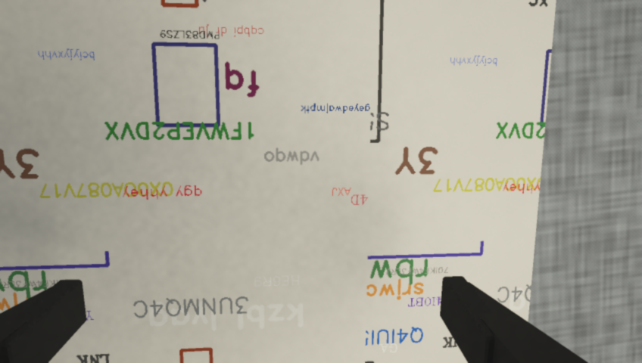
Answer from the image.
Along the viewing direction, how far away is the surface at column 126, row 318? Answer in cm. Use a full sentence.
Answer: Along the camera's viewing axis, the surface at column 126, row 318 is 15 centimetres out.
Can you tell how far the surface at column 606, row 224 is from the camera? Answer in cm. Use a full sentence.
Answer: The distance from the camera to the surface at column 606, row 224 is 17 centimetres.
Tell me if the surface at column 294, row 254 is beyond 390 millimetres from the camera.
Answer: No.
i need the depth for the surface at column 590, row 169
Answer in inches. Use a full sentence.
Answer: From the viewpoint of this photo, the surface at column 590, row 169 is 6 inches away.
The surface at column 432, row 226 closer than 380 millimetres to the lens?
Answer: Yes.
